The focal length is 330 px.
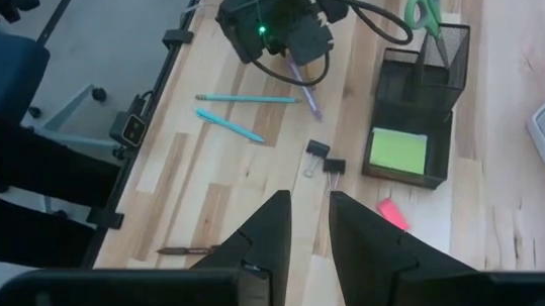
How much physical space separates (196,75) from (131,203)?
0.251m

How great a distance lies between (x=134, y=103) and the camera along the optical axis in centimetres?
55.4

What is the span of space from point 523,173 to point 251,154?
39.3 centimetres

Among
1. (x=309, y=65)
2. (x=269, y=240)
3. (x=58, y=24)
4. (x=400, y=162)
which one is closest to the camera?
(x=269, y=240)

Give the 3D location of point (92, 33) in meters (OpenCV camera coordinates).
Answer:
(-1.054, -0.700, 1.909)

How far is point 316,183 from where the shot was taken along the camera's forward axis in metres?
0.492

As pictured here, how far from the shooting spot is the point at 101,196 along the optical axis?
1.124 metres

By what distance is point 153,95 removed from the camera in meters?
0.598

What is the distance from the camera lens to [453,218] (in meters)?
0.442

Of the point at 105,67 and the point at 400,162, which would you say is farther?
the point at 105,67

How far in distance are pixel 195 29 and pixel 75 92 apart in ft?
4.765

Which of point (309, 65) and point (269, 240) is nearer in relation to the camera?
point (269, 240)

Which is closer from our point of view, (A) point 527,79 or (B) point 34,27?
(A) point 527,79

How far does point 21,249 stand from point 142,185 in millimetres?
624

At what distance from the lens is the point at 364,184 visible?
0.480 metres

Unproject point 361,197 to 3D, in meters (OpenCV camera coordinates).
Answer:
(0.129, 0.064, 0.474)

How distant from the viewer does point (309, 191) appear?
0.489 m

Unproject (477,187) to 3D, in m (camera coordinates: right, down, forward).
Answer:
(0.287, 0.048, 0.451)

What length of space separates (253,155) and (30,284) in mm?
489

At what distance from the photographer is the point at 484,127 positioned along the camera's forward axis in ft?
1.572

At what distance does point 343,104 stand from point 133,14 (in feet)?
5.959

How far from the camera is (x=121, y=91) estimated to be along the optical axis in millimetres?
1713

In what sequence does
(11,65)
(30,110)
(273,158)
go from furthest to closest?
(30,110) → (11,65) → (273,158)
